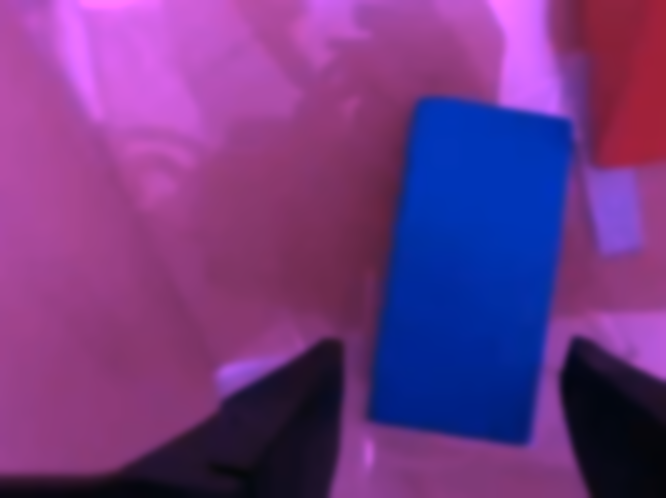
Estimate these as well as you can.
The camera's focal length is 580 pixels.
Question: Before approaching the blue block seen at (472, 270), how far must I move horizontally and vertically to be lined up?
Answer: right by 0.0 centimetres / up by 1.9 centimetres

